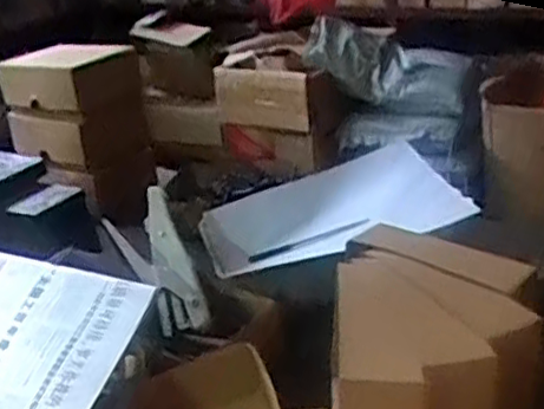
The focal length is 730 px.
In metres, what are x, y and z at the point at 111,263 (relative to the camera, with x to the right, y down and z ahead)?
(-0.164, 0.060, 0.745)

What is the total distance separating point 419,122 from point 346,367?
53.78 inches

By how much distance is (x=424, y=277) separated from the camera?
584 millimetres

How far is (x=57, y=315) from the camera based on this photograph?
609mm

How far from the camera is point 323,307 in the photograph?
70.3 cm

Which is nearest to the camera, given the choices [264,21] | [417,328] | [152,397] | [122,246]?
[417,328]

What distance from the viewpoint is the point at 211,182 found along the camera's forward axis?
38.90 inches

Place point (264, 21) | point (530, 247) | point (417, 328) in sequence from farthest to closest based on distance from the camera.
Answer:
1. point (264, 21)
2. point (530, 247)
3. point (417, 328)

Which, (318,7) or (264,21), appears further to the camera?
(264,21)

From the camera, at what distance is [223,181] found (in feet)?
3.196

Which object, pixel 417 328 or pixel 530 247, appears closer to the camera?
pixel 417 328

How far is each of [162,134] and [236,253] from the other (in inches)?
59.58

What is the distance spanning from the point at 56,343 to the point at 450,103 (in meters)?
1.294

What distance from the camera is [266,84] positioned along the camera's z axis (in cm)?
192.6

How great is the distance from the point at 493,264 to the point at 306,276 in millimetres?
189

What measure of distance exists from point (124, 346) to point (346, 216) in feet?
1.062

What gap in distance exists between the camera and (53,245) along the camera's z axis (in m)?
0.763

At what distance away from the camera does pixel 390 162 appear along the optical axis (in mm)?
771

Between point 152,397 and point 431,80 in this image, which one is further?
point 431,80

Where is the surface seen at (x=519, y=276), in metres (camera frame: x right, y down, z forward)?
(0.203, 0.058, 0.591)

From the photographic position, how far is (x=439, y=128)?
182.0cm

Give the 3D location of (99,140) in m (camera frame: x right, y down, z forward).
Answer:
(-0.223, -0.083, 0.947)

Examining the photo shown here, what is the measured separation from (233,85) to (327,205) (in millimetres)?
1277
